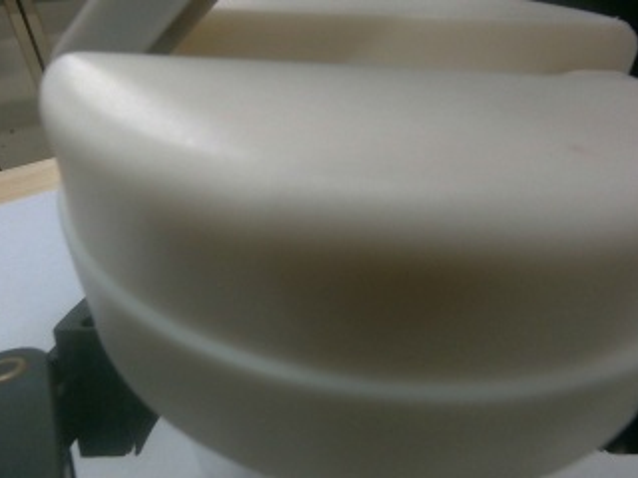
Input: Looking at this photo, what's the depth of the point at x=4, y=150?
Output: approx. 113.2 cm
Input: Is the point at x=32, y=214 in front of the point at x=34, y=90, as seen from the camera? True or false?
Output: true
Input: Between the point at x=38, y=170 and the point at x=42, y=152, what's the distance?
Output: approx. 107.5 cm
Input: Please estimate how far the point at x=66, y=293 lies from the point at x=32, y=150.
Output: approx. 125.1 cm
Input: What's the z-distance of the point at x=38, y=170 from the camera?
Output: approx. 31.8 cm
